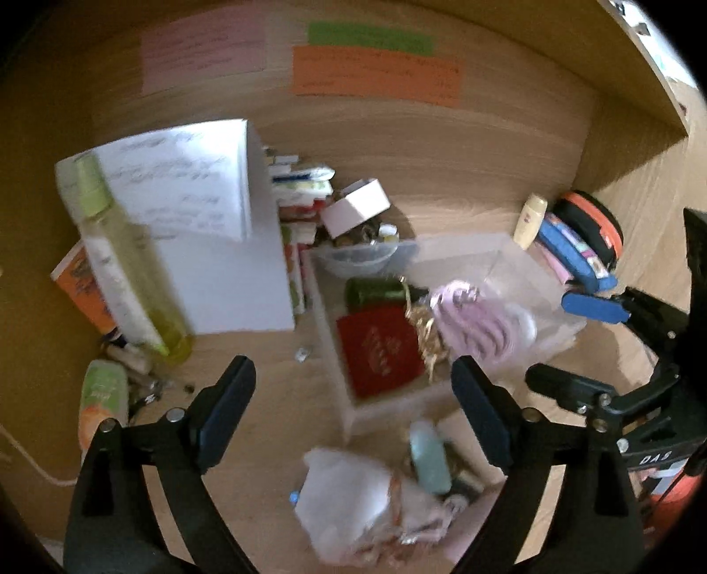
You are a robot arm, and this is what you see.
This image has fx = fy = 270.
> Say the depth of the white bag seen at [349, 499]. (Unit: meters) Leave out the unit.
0.123
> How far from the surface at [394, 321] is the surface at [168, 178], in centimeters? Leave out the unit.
21.7
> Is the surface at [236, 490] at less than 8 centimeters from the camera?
no
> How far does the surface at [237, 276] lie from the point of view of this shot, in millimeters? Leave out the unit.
223
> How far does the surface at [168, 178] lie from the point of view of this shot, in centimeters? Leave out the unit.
12.3
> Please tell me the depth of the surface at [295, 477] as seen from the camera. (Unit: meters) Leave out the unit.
0.169
